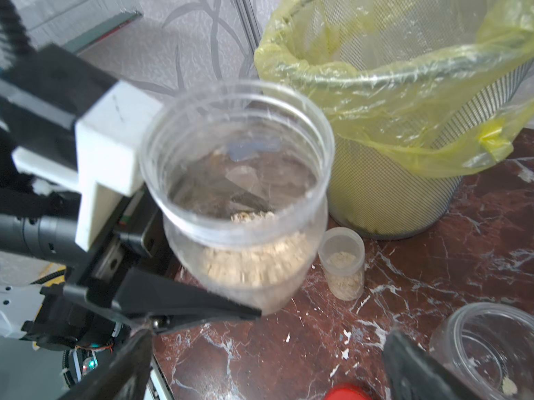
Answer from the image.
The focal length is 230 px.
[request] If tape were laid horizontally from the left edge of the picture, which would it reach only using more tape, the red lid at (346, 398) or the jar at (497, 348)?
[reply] the jar
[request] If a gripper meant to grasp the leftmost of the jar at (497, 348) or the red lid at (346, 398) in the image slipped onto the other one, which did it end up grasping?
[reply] the jar
